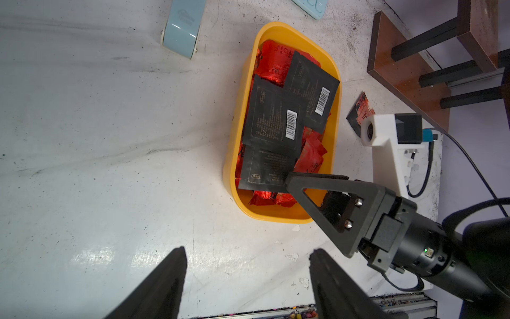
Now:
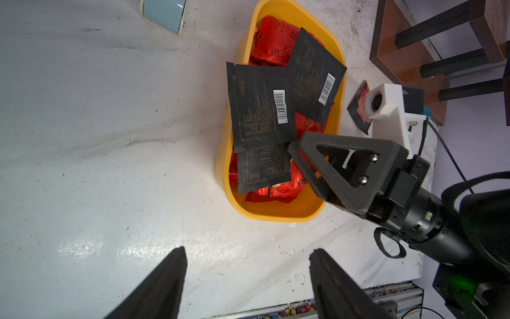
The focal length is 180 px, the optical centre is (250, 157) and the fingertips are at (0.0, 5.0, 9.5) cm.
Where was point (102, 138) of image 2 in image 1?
[126, 147]
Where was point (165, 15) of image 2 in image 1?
[180, 43]
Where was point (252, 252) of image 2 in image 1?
[257, 254]
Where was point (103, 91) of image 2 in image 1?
[129, 107]
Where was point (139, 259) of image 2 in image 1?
[155, 256]
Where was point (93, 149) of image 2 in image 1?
[119, 157]
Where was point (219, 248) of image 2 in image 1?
[226, 248]
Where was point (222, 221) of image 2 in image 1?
[229, 223]
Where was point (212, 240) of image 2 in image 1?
[220, 240]
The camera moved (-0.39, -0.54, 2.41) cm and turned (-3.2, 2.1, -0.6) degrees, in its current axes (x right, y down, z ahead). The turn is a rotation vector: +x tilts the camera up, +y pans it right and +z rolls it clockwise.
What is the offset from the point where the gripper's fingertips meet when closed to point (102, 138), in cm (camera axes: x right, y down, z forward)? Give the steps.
Match in image 1: (126, 147)
Lens distortion: small
Without the rotation = (126, 147) rotated by (3.2, -2.1, 0.6) degrees = (116, 135)
Shift in x = 116 − 102 = 14 px
Pixels from centre = 116 − 250 = -134 px
Depth = (focal length × move right − pixels from centre × move ahead) / shift = (180 × (-0.39) − (-134) × 2.41) / 14 = (-70.2 − (-322.94)) / 14 = 252.74 / 14 = 18.1 cm
Right of the camera ≈ -15.0 cm
Down from the camera ≈ -1.8 cm
Offset = (right, down, depth) − fingertips = (-15.0, -1.8, 18.1) − (0.0, 5.0, 9.5) = (-15.0, -6.8, 8.6) cm
Between the fingers? no
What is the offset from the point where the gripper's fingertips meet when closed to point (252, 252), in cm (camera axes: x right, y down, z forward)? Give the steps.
Match in image 1: (257, 254)
Lens distortion: small
Without the rotation = (257, 254) rotated by (3.2, -2.1, 0.6) degrees = (249, 241)
Shift in y = 241 − 252 = -11 px
Pixels from centre = 241 − 157 = 84 px
Depth = (focal length × move down − pixels from centre × move ahead) / shift = (180 × (-0.54) − 84 × 2.41) / (-11) = (-97.2 − 202.44) / (-11) = -299.64 / (-11) = 27.2 cm
Right of the camera ≈ 0.2 cm
Down from the camera ≈ 13.5 cm
Offset = (right, down, depth) − fingertips = (0.2, 13.5, 27.2) − (0.0, 5.0, 9.5) = (0.2, 8.5, 17.7) cm
Between the fingers? no
